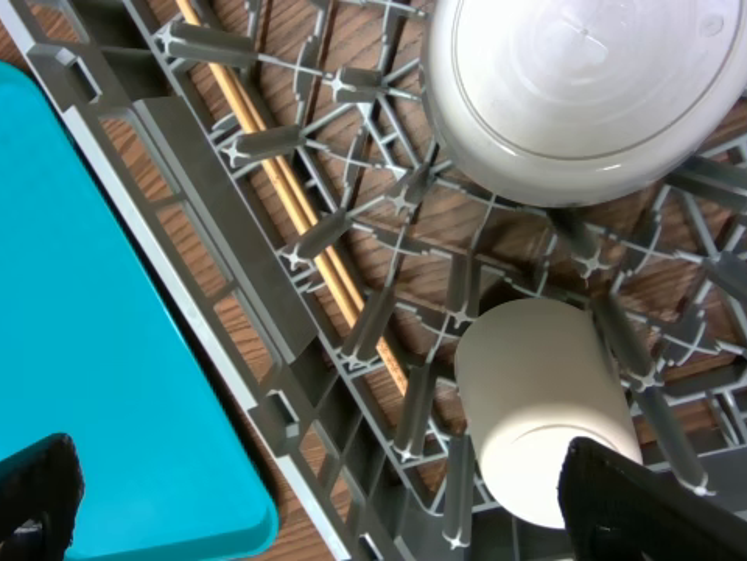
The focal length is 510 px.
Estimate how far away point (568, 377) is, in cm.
18.9
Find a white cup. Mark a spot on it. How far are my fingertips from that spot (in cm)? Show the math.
Where the fingertips would meet: pixel (316, 464), depth: about 9.5 cm
White cup: pixel (542, 391), depth: about 18.7 cm
Ahead = object depth - fingertip depth = 18.7 - 9.5 = 9.2 cm
Right of the fingertips: about 8.4 cm
Down from the fingertips: about 0.7 cm
Straight-line distance = sqrt(ahead^2 + right^2 + down^2) = sqrt(9.2^2 + 8.4^2 + 0.7^2) = 12.5 cm
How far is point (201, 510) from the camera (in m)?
0.42
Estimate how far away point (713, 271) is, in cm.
23.5
